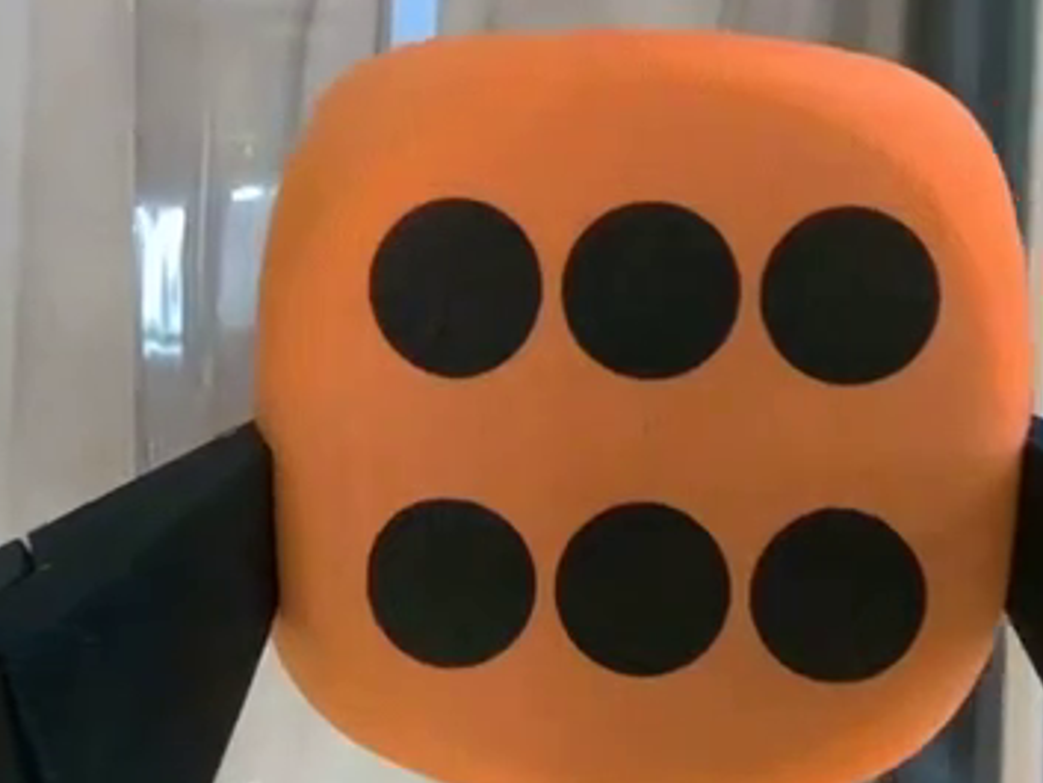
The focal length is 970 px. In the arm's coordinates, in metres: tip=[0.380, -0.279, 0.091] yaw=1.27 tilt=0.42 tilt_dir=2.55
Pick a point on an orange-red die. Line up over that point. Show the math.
Orange-red die: pixel (642, 308)
Spot straight below the gripper: (655, 463)
Gap right in the picture ≈ -0.006 m
Gap up in the picture ≈ 0.016 m
Picture right, in the arm's axes = (cos(yaw), sin(yaw)) = (cos(1.27), sin(1.27)) = (0.296, 0.955)
Picture up, in the arm's axes = (-sin(yaw), cos(yaw)) = (-0.955, 0.296)
Move = gap right × picture right + gap up × picture up = -0.006 × (0.296, 0.955) + 0.016 × (-0.955, 0.296) = (-0.017, -0.001) m
New position = tip + move = (0.380, -0.279) + (-0.017, -0.001) = (0.363, -0.280) m
Length of the move = √((-0.017)² + (-0.001)²) = 0.017 m
Lined up before the move (within 0.02 m)? 0.017 < 0.02, so yes
